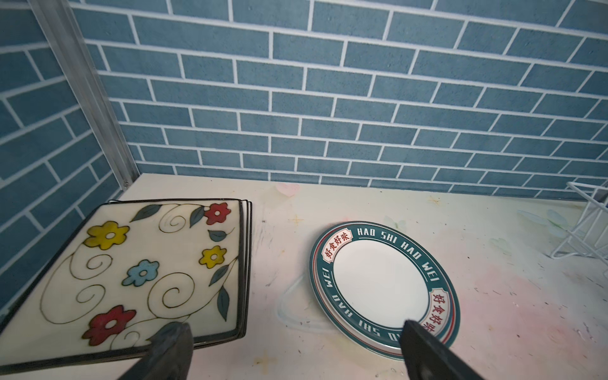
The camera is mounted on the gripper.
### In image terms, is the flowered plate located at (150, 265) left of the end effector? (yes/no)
Yes.

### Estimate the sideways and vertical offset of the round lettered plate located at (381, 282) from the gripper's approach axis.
Right: 5.2 inches; down: 5.9 inches.

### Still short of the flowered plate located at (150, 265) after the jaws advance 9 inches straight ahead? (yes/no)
No.

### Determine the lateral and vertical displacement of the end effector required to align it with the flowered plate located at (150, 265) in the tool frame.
Left: 7.0 inches; down: 3.6 inches.

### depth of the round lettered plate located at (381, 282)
~12.6 inches.

